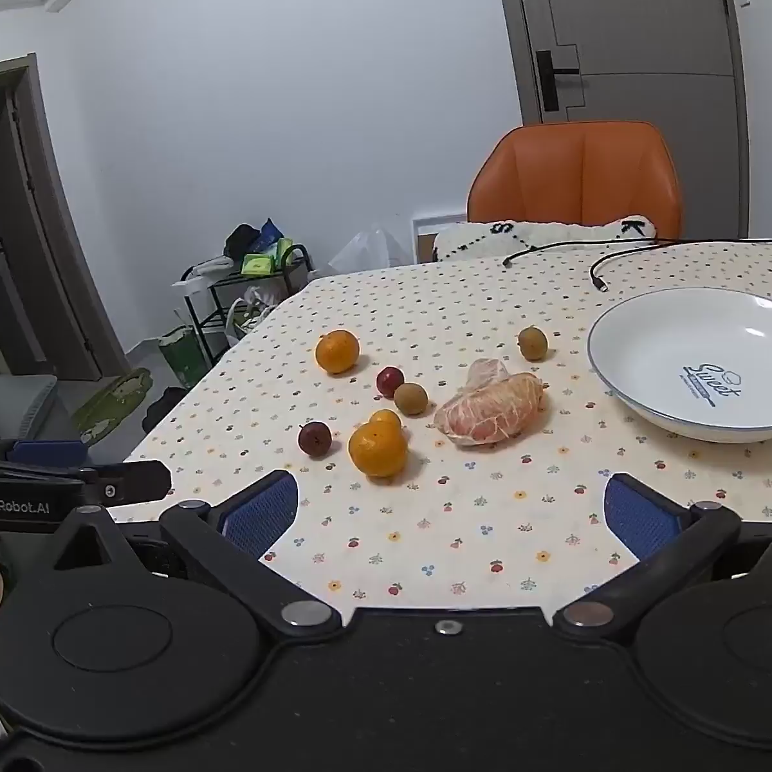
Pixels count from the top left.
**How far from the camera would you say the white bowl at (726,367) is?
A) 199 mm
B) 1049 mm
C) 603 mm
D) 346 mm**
D)

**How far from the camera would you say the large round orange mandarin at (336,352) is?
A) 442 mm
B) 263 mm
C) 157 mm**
A)

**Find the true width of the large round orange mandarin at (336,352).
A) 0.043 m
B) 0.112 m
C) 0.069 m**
A)

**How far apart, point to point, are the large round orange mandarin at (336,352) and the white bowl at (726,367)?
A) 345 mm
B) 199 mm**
A)

